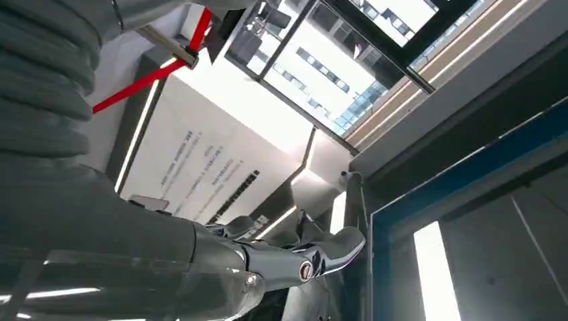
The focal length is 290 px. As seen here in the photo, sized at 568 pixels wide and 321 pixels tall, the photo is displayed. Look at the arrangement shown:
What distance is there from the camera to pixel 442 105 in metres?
3.23

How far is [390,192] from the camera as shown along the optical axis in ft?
12.24

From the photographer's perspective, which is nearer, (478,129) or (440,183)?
(440,183)

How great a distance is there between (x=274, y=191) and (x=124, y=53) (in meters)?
2.20

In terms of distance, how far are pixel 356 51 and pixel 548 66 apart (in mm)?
1885

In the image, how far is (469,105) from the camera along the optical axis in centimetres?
314.2

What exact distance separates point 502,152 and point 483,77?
1652mm

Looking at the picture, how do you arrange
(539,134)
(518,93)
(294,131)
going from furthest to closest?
1. (294,131)
2. (518,93)
3. (539,134)

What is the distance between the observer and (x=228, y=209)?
4.10 meters

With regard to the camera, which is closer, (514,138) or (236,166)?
(514,138)

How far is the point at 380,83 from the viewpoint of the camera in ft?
12.55

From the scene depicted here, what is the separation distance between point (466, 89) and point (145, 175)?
413.1 centimetres

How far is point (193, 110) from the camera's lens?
10.547 feet

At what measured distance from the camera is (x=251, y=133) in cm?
324.9

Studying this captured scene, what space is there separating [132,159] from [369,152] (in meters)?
3.15

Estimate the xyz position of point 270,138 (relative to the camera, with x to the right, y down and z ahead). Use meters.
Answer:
(-0.158, -0.281, 3.318)

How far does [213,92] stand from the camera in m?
3.22

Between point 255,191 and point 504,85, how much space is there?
2993 mm

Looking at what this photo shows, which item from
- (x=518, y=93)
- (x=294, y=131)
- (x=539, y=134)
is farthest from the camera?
(x=294, y=131)

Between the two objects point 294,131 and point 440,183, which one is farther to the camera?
point 294,131

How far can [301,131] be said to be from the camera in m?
3.81

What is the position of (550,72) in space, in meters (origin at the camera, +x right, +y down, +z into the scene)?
(2.494, -0.849, 2.698)

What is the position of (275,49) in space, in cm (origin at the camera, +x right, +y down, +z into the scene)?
(-11.9, -147.4, 374.7)
